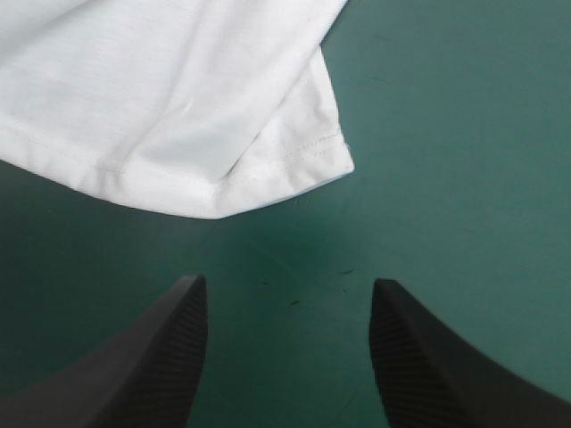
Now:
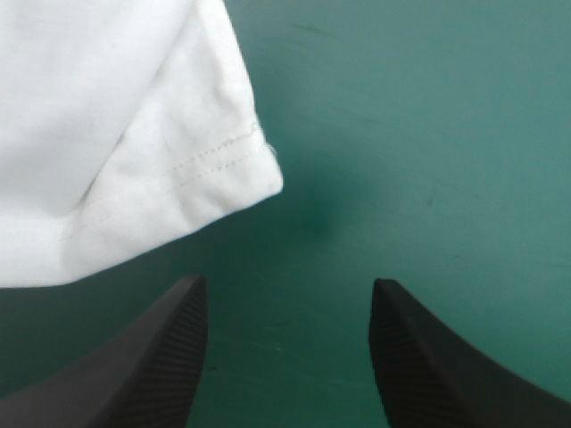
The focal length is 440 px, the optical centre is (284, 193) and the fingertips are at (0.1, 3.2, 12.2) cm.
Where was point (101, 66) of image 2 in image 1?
[255, 91]
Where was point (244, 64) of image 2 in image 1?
[334, 95]
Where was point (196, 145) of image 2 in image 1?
[302, 141]
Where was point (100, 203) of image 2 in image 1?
[241, 173]
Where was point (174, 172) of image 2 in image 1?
[286, 158]
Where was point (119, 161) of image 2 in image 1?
[255, 149]
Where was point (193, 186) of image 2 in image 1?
[298, 166]
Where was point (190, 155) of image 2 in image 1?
[297, 147]
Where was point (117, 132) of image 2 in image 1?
[256, 131]
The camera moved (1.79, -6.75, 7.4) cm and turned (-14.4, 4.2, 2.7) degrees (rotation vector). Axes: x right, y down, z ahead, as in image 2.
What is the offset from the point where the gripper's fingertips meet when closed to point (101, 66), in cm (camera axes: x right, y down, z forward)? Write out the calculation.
In image 1: (255, 91)
Lens distortion: small
Corrected for the turn = (255, 91) rotated by (14.4, -4.2, -2.7) degrees = (210, -35)
Shift in x = 210 - 101 = 109 px
Pixels from centre = 210 - 284 = -74 px
Depth = (focal length × move right - pixels from centre × move ahead) / shift = (440 × 1.79 - (-74) × 7.4) / 109 = (787.6 - (-547.6)) / 109 = 1335.2 / 109 = 12.2 cm
Right of the camera = (x - centre x) × depth / focal length = (101 - 284) × 12.2 / 440 = -5.1 cm
Down from the camera = (y - centre y) × depth / focal length = (66 - 193) × 12.2 / 440 = -3.5 cm
Offset = (right, down, depth) - fingertips = (-5.1, -3.5, 12.2) - (0.1, 3.2, 12.2) = (-5.2, -6.7, 0.0) cm
Would closing now pinch that exact spot? no
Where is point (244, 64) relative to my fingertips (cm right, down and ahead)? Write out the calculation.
In image 1: (334, 95)
Lens distortion: small
Corrected for the turn = (334, 95) rotated by (14.4, -4.2, -2.7) degrees = (297, -32)
Shift in y = -32 - 64 = -96 px
Pixels from centre = -32 - 193 = -225 px
Depth = (focal length × move down - pixels from centre × move ahead) / shift = (440 × (-6.75) - (-225) × 7.4) / (-96) = (-2970 - (-1665)) / (-96) = -1305 / (-96) = 13.6 cm
Right of the camera = (x - centre x) × depth / focal length = (244 - 284) × 13.6 / 440 = -1.2 cm
Down from the camera = (y - centre y) × depth / focal length = (64 - 193) × 13.6 / 440 = -4.0 cm
Offset = (right, down, depth) - fingertips = (-1.2, -4.0, 13.6) - (0.1, 3.2, 12.2) = (-1.3, -7.2, 1.4) cm
Would closing now pinch that exact spot? no
